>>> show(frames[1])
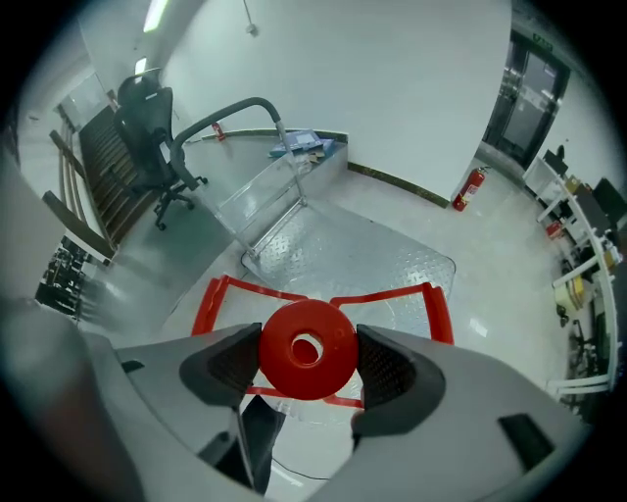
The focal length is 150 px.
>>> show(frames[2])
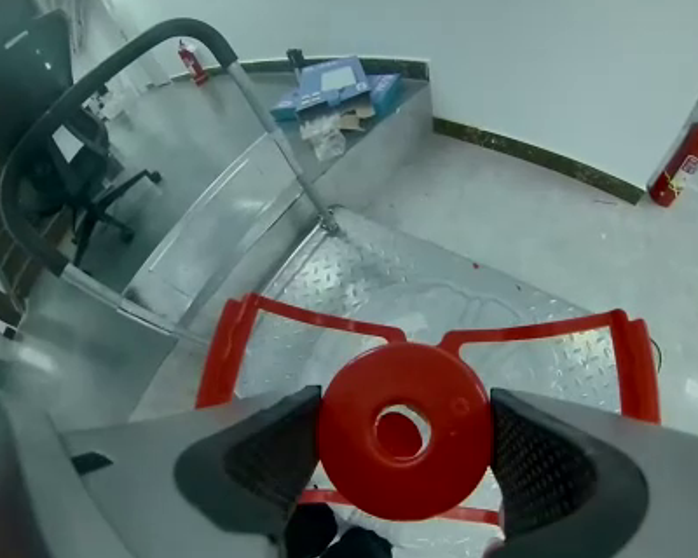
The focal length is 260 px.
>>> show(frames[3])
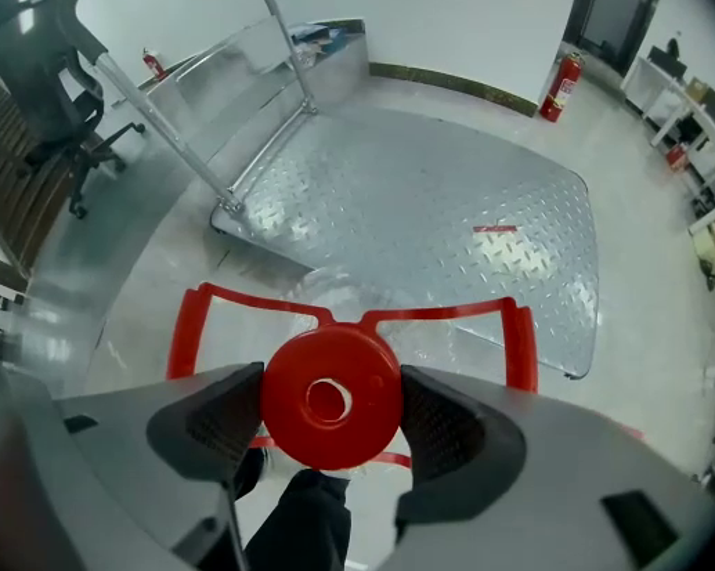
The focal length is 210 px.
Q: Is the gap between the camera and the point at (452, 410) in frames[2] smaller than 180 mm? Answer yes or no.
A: Yes.
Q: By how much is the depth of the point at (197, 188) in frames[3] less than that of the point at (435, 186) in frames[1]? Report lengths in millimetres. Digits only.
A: 539
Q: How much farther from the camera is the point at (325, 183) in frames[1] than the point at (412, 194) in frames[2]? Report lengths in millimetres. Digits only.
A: 197
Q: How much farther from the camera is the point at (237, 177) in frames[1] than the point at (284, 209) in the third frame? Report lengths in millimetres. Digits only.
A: 649
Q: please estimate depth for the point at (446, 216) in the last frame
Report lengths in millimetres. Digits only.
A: 451
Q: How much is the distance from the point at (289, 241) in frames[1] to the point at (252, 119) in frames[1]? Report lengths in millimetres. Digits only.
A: 1956
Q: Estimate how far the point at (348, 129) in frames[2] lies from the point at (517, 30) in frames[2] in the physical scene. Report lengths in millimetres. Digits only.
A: 704
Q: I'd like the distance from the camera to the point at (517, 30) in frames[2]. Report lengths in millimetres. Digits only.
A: 553
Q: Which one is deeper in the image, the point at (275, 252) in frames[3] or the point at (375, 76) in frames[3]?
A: point at (375, 76) in frames[3]
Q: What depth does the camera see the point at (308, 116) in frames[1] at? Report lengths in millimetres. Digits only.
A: 1156
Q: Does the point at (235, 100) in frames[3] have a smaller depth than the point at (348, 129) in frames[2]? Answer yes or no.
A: Yes.
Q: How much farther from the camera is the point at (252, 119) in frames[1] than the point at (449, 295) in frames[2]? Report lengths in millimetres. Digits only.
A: 870
